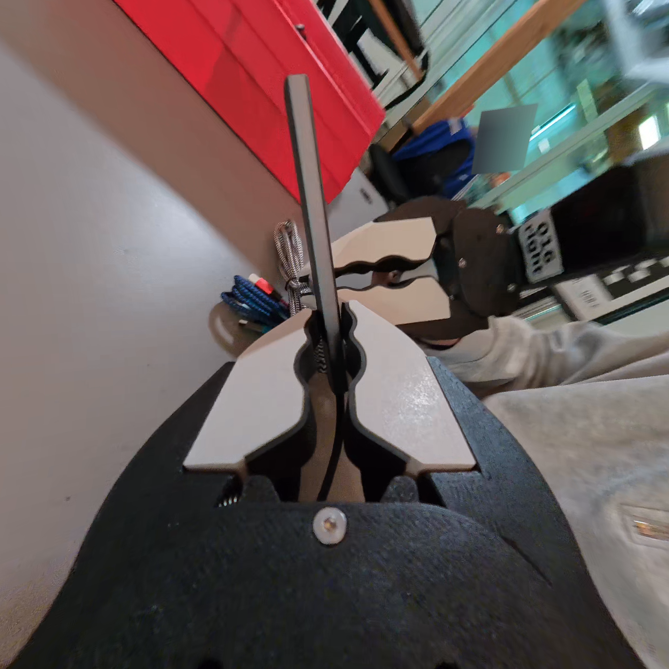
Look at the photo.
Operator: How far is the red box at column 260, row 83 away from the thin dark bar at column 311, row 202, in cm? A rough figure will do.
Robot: roughly 23cm
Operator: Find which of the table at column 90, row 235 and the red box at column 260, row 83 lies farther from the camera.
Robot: the red box
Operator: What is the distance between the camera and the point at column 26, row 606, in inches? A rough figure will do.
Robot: roughly 3in
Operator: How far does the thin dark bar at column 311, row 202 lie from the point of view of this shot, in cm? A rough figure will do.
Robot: roughly 10cm
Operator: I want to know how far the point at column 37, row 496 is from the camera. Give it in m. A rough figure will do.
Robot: roughly 0.10m
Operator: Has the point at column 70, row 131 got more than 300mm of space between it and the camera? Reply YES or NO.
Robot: NO
